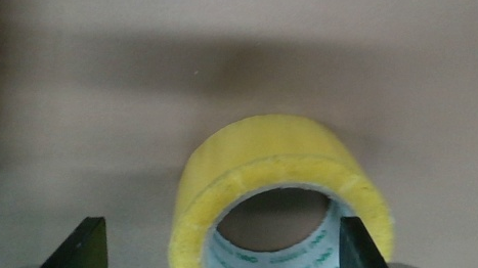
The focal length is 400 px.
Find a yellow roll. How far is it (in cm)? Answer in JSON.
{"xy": [260, 153], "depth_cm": 18.4}
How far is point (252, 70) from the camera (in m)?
0.216
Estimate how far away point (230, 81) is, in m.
0.217
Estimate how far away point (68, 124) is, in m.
0.210
